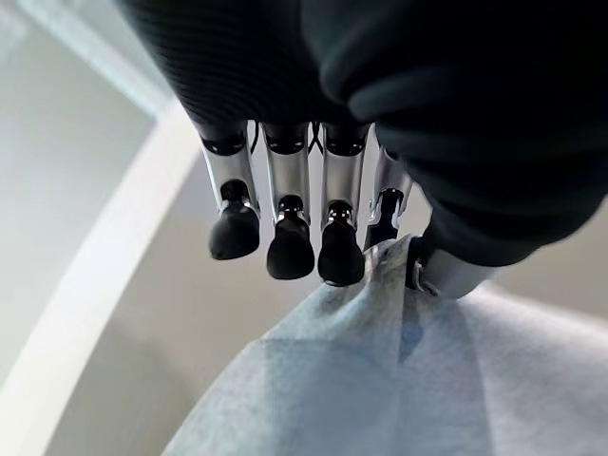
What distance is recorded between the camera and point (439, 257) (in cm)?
10.4

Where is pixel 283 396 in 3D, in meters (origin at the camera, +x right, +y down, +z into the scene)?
(-0.009, 0.053, 0.103)

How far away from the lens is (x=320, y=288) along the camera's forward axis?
14.2 cm

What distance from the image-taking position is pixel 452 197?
6.8 centimetres

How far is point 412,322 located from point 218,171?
10.6cm

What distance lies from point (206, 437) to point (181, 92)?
0.368 ft

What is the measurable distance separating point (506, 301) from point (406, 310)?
5.3cm

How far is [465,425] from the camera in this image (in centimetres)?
10.4

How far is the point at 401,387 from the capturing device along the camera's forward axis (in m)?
0.110

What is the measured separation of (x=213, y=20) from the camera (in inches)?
2.44

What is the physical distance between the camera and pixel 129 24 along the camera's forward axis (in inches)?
2.72

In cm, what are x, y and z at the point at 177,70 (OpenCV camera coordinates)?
(-3.4, -4.4, 7.5)

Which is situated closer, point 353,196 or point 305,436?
point 305,436

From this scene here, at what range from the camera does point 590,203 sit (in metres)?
0.062

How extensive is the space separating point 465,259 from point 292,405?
2.95 inches

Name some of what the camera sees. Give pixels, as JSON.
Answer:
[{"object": "cloth", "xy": [381, 379]}]

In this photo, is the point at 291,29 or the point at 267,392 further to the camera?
the point at 267,392
